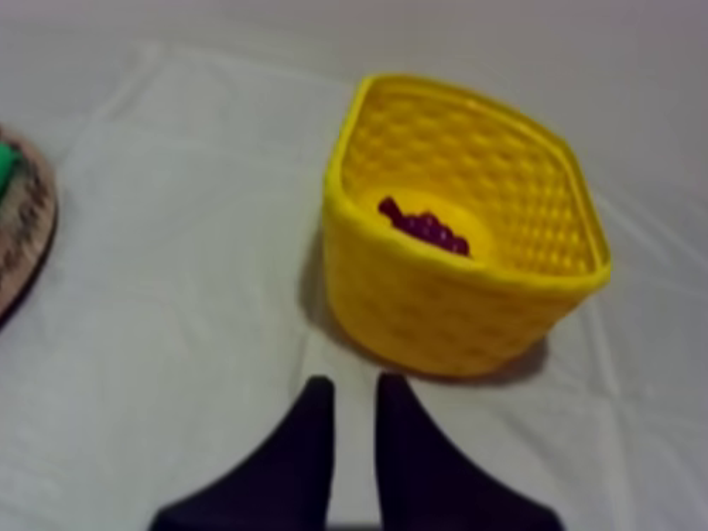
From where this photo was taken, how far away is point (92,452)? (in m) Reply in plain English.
Point (92,452) has a depth from the camera of 0.254 m.

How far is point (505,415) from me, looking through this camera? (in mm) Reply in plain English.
From where the picture was taken, point (505,415) is about 339 mm away.

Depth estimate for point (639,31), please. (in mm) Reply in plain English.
Point (639,31) lies at roughly 543 mm from the camera.

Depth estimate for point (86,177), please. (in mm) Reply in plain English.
Point (86,177) is at a depth of 402 mm.

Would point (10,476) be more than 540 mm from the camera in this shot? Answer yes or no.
no

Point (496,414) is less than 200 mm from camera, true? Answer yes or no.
no

